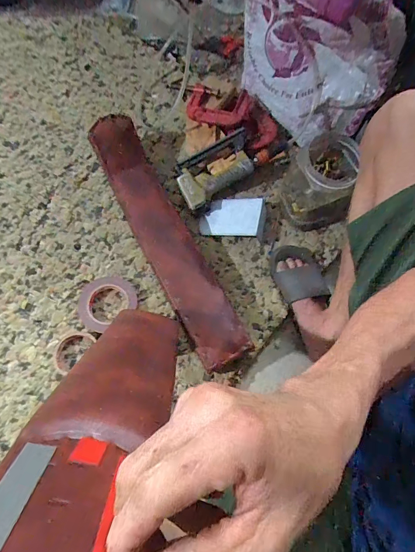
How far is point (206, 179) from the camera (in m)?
0.77
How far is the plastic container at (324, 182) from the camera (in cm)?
73.6
